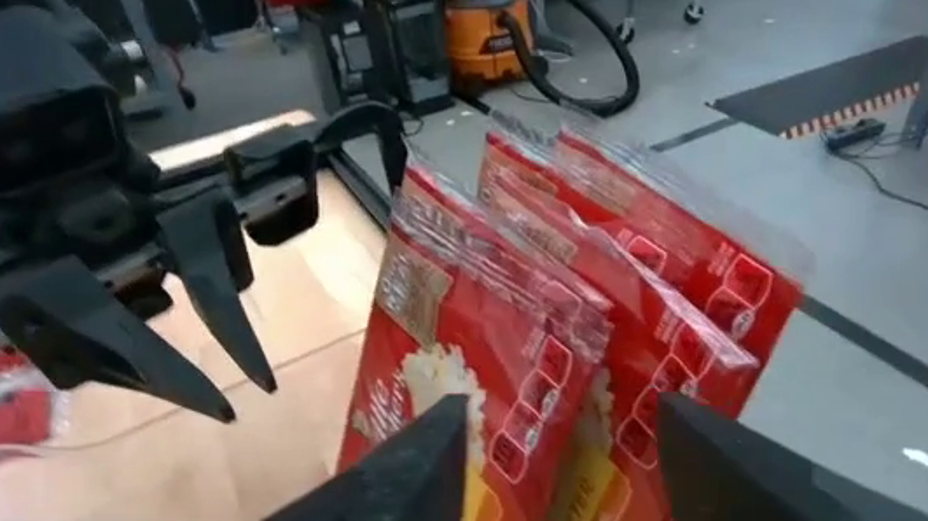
- end effector to the packet seen at (486, 331) axial (mm): 63
- the red popcorn bag seen at (726, 259) observed depth (mm): 148
- end effector line-up move for the red popcorn bag seen at (726, 259) (mm; use signs: + is right and down): 47, -18
- the packet seen at (486, 331) lateral offset from the gripper axis (mm; positive means right): -16
